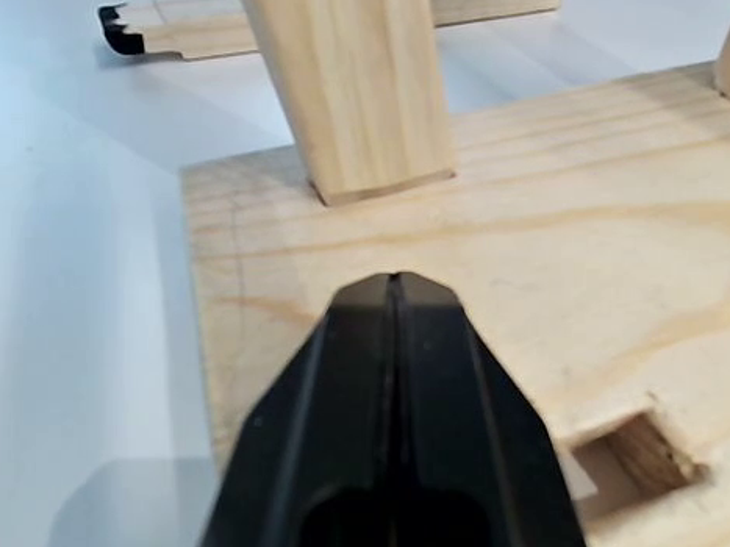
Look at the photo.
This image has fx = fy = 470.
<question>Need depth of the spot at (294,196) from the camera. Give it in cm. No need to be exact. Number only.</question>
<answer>13</answer>
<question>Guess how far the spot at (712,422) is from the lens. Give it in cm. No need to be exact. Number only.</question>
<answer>9</answer>
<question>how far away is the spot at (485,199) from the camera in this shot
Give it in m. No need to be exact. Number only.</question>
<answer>0.13</answer>
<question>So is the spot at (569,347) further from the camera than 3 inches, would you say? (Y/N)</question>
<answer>Y</answer>
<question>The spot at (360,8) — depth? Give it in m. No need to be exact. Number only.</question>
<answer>0.11</answer>
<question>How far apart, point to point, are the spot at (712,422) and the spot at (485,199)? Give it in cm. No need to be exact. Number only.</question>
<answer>7</answer>
